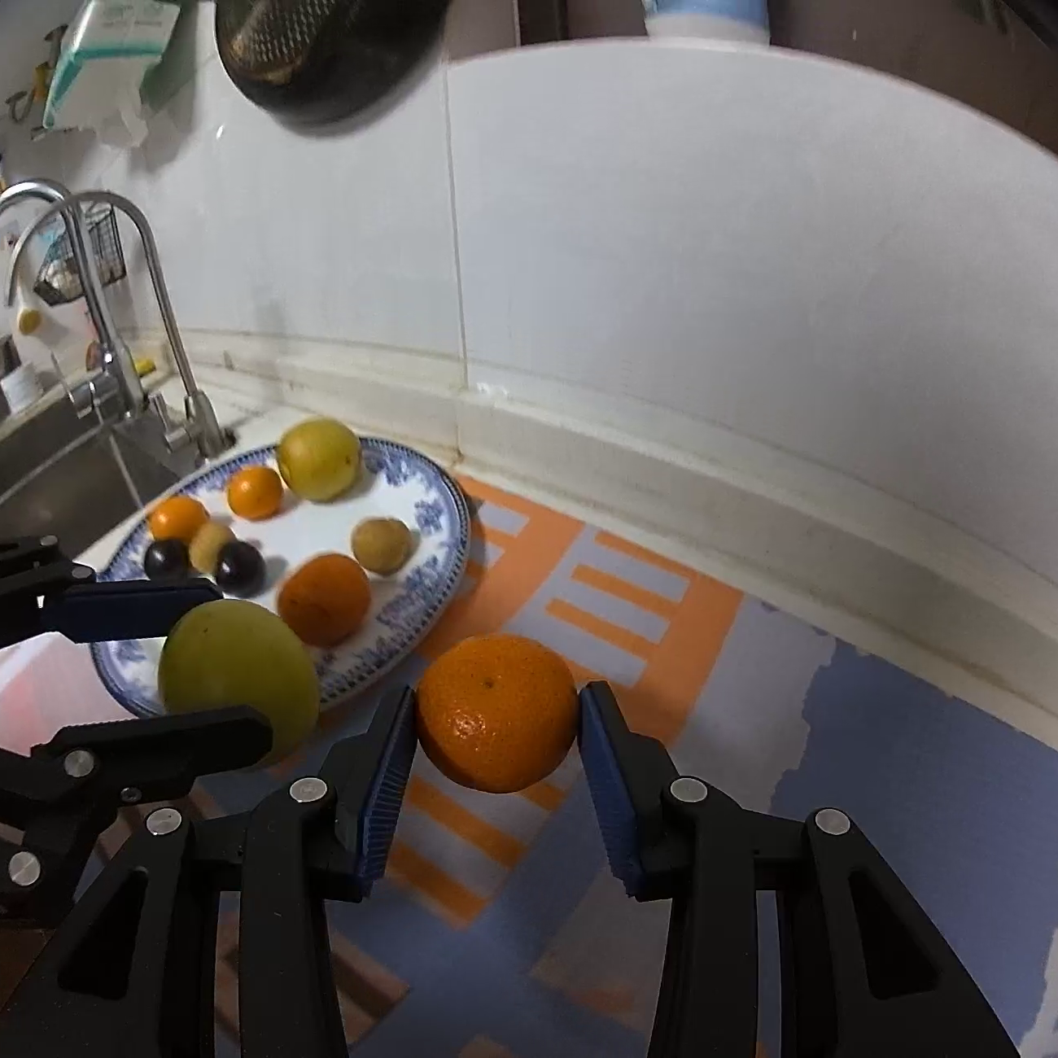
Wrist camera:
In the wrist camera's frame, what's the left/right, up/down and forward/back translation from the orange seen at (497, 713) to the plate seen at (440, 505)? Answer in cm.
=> 2.9 centimetres left, 6.0 centimetres up, 15.5 centimetres forward
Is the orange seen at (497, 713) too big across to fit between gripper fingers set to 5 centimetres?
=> no
